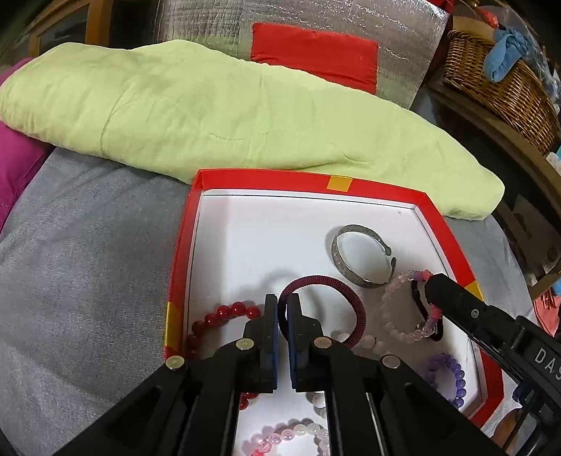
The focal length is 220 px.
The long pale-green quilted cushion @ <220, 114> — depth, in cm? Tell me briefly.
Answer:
The long pale-green quilted cushion @ <220, 114> lies at roughly 19.2 centimeters from the camera.
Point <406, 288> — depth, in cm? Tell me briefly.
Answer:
Point <406, 288> lies at roughly 16.9 centimeters from the camera.
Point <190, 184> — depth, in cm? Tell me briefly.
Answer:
Point <190, 184> lies at roughly 21.0 centimeters from the camera.
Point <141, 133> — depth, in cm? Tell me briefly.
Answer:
Point <141, 133> lies at roughly 16.3 centimeters from the camera.
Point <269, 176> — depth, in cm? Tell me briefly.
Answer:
Point <269, 176> lies at roughly 20.4 centimeters from the camera.
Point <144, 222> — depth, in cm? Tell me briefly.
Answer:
Point <144, 222> lies at roughly 17.2 centimeters from the camera.
